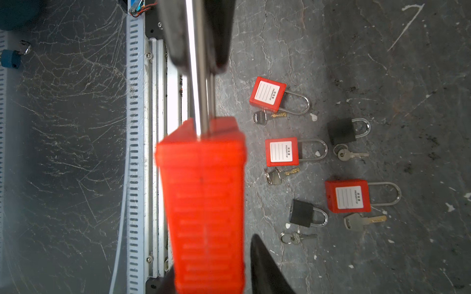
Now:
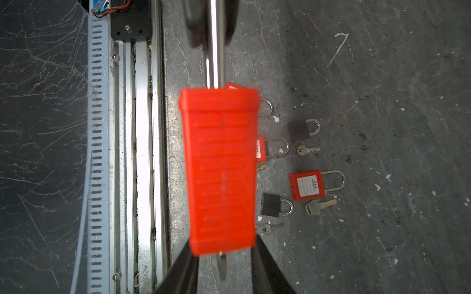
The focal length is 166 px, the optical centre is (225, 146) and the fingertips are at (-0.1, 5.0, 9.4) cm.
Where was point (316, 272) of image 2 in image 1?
[352, 293]
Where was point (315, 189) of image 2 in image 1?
[358, 202]
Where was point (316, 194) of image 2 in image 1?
[358, 207]
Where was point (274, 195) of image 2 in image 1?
[305, 203]
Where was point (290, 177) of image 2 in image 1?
[326, 185]
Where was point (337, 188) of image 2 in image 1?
[388, 203]
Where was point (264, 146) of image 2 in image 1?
[296, 148]
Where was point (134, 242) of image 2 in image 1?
[165, 231]
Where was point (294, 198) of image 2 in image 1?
[331, 210]
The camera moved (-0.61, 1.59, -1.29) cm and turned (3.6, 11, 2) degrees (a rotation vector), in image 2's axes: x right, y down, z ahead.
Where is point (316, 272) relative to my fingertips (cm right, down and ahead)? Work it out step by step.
Same point in image 1: (352, 293)
Lens distortion: small
Without the rotation = (352, 293) rotated by (-3.6, -11, -2) degrees = (317, 289)
Disparity in y = 289 - 272 = 17 px
Pixels from centre = 289 - 146 = 143 px
Depth = (focal length × move down - pixels from centre × move ahead) / disparity = (166 × 1.59 - 143 × (-1.29)) / 17 = (263.94 - (-184.47)) / 17 = 448.41 / 17 = 26.4 cm
Right of the camera ≈ 14.6 cm
Down from the camera ≈ 18.8 cm
Offset = (right, down, depth) - fingertips = (14.6, 18.8, 26.4) - (-0.1, 5.0, 9.4) = (14.7, 13.8, 17.0) cm
Between the fingers? no
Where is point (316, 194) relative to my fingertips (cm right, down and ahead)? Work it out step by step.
Same point in image 1: (358, 207)
Lens distortion: small
Without the rotation = (358, 207) rotated by (-3.6, -11, -2) degrees = (316, 207)
Disparity in y = 207 - 194 = 13 px
Pixels from centre = 207 - 146 = 61 px
Depth = (focal length × move down - pixels from centre × move ahead) / disparity = (166 × 1.59 - 61 × (-1.29)) / 13 = (263.94 - (-78.69)) / 13 = 342.63 / 13 = 26.4 cm
Right of the camera ≈ 14.5 cm
Down from the camera ≈ 7.1 cm
Offset = (right, down, depth) - fingertips = (14.5, 7.1, 26.4) - (-0.1, 5.0, 9.4) = (14.6, 2.1, 17.0) cm
Between the fingers? no
